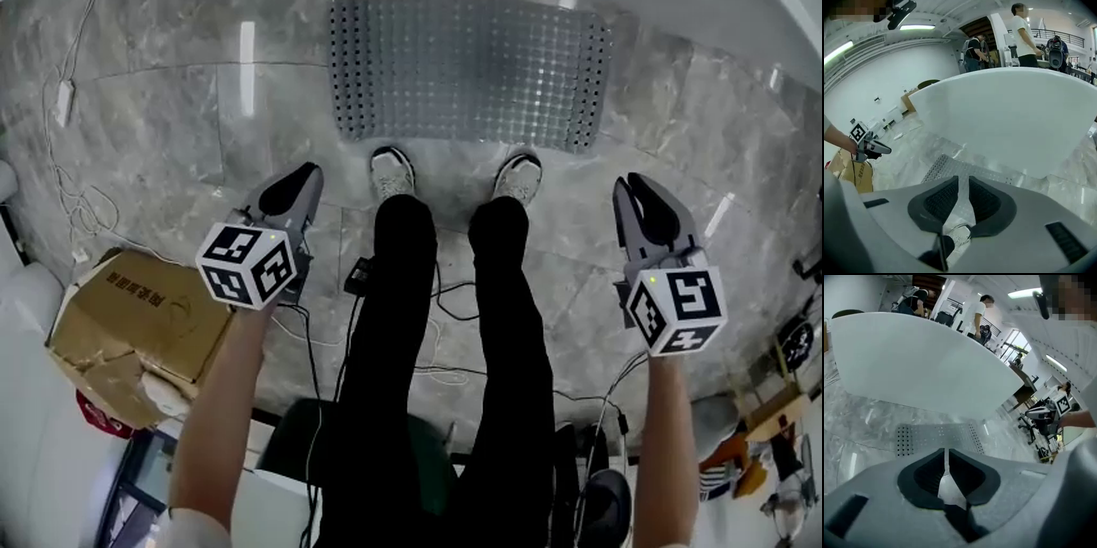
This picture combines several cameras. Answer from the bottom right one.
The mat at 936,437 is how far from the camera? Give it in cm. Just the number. 54.2
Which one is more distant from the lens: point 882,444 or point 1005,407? point 1005,407
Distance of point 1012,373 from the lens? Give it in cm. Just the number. 51.5
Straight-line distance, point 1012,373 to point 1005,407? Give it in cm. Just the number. 137.4
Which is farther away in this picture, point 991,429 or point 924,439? point 991,429
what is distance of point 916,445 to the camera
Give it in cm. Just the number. 43.3
